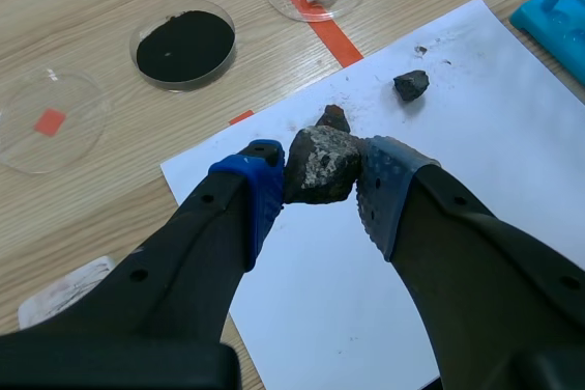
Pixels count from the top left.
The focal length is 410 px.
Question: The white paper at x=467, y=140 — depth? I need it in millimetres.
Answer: 293

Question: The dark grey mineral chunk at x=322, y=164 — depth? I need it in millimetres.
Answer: 139

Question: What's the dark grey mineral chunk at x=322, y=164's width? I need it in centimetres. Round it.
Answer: 3

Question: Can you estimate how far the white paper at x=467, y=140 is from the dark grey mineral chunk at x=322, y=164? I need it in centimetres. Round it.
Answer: 20

